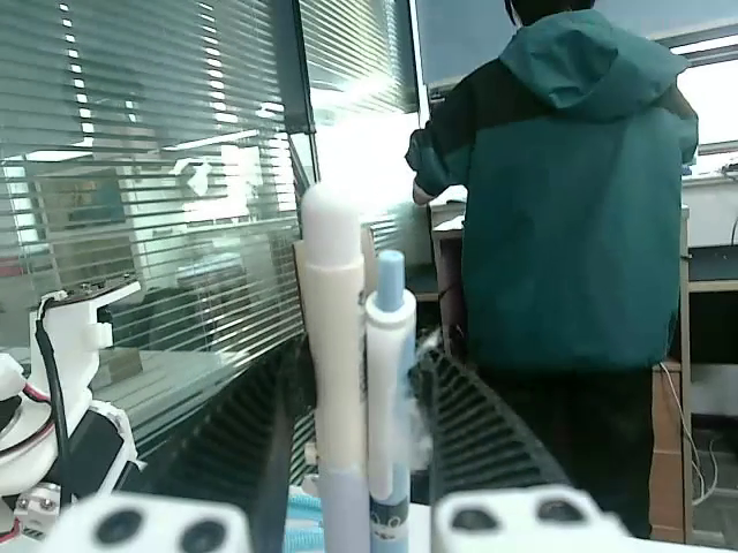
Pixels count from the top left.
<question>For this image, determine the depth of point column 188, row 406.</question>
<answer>approximately 1024 mm</answer>
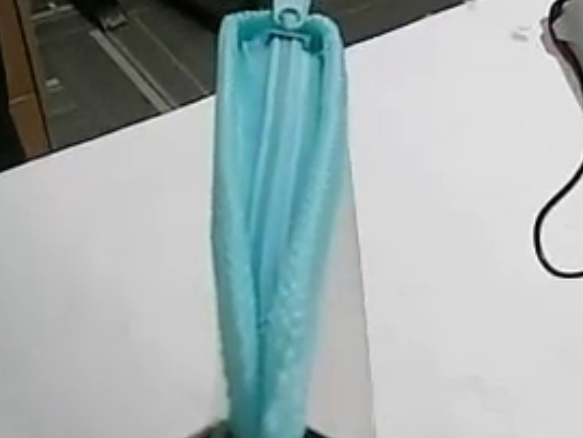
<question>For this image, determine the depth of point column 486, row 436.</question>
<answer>approximately 477 mm</answer>
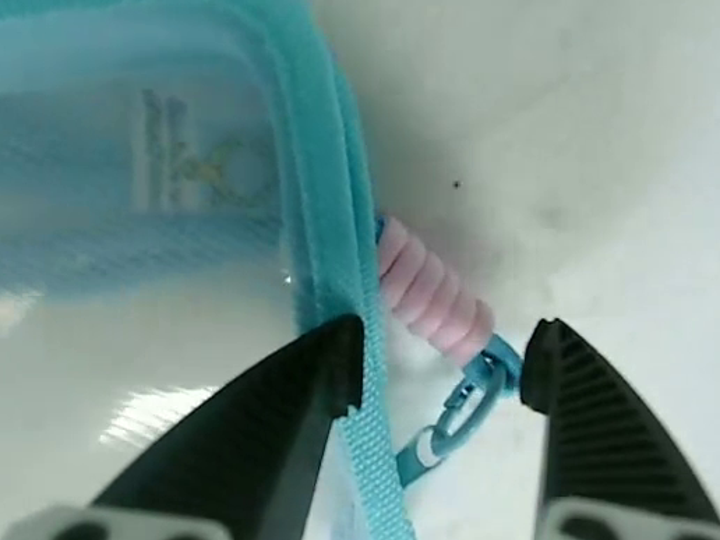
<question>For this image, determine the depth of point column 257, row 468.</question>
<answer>approximately 96 mm</answer>
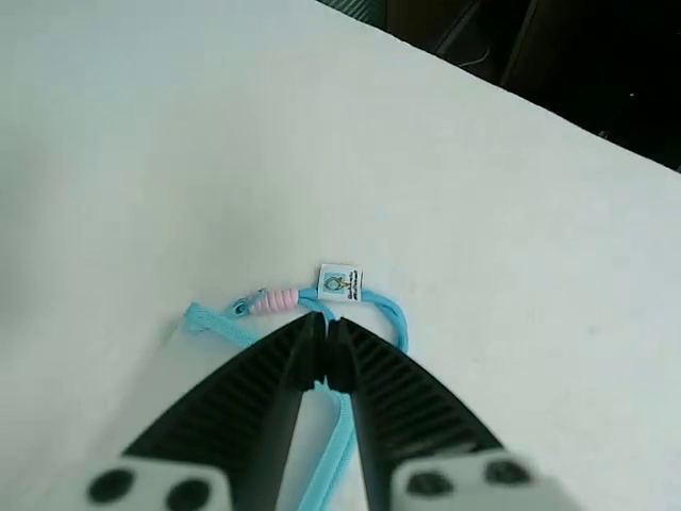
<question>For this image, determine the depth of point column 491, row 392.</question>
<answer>approximately 297 mm</answer>
